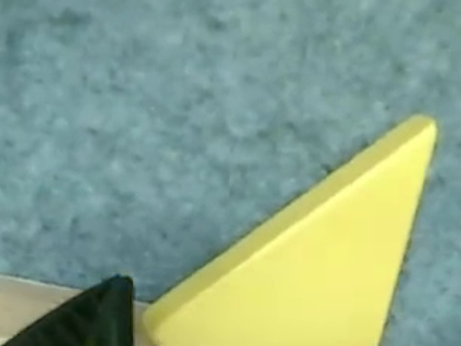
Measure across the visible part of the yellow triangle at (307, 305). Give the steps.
Physical size ≈ 4.1 cm
Endpoints: (194, 274), (383, 327)
Size in the image = sqrt((383 - 194)^2 + (327 - 274)^2) = 196 px
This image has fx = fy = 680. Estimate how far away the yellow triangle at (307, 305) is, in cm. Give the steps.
Distance = focal length * physical size / size in the image = 680 * 4.1 / 196 = 14.2 cm
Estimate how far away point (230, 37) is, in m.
0.134
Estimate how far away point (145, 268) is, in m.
0.147
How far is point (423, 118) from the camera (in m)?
0.134
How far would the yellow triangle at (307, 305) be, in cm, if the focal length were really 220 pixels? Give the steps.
Distance = focal length * physical size / size in the image = 220 * 4.1 / 196 = 4.6 cm
